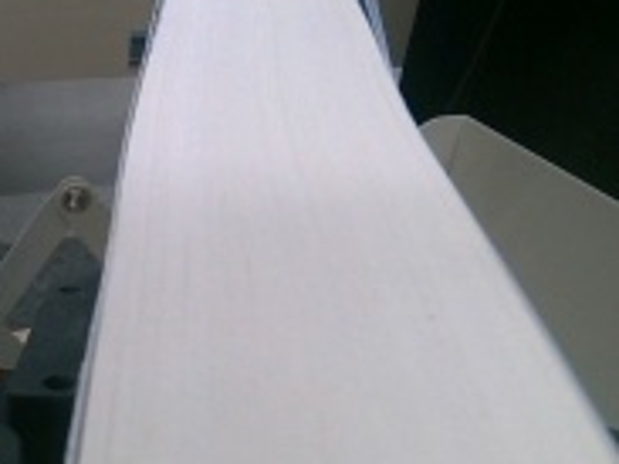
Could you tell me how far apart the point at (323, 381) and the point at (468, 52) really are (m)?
Around 1.4 metres.
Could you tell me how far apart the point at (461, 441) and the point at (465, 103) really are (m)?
Around 1.4 metres.
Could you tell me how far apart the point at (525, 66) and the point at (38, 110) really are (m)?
Around 1.3 metres.
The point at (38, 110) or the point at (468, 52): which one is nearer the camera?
The point at (468, 52), it seems.
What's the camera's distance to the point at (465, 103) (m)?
That's 1.5 metres.
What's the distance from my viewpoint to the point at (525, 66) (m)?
The point at (525, 66) sits about 1.5 metres away.
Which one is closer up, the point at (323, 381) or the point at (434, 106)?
The point at (323, 381) is nearer the lens.
